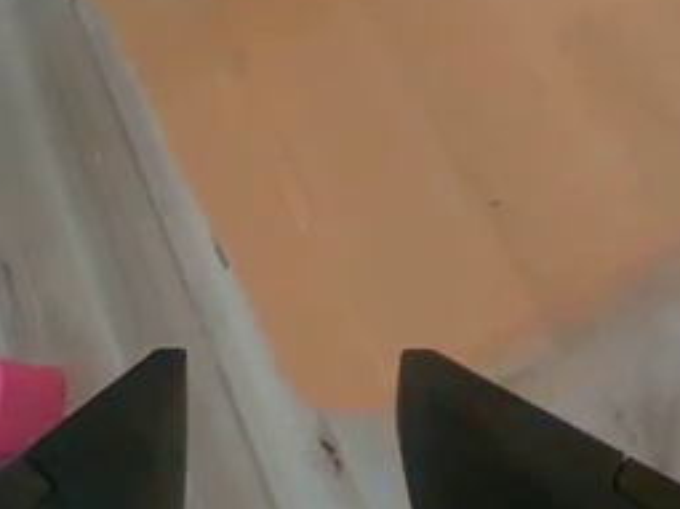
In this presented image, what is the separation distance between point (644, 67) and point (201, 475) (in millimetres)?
185

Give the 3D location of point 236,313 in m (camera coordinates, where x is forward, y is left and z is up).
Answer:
(0.292, 0.036, -0.020)

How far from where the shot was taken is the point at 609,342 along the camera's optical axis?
0.26m

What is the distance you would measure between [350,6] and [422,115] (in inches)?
1.92

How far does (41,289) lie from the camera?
0.32 m

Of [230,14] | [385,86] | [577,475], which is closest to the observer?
[577,475]

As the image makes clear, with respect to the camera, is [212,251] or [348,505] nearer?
[348,505]

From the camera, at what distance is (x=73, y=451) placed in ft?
0.24

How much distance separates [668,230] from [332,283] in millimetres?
98

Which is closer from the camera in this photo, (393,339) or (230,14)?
(393,339)

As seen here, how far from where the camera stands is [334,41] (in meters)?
0.30

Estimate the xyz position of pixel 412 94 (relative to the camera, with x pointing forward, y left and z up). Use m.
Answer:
(0.287, -0.022, 0.052)

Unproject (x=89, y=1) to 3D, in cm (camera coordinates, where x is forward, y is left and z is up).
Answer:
(33.7, 10.1, 10.2)

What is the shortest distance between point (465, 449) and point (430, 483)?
0.45 inches

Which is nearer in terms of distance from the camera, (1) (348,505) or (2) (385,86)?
(1) (348,505)

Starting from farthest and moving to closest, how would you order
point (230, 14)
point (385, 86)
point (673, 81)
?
1. point (230, 14)
2. point (385, 86)
3. point (673, 81)

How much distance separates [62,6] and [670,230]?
23.9 cm

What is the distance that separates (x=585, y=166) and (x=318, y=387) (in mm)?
104

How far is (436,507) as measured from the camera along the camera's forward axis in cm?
9.6

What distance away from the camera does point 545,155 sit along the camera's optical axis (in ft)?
0.89

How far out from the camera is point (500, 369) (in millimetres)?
263

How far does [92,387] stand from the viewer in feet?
0.99

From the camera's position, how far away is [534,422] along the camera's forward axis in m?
0.09
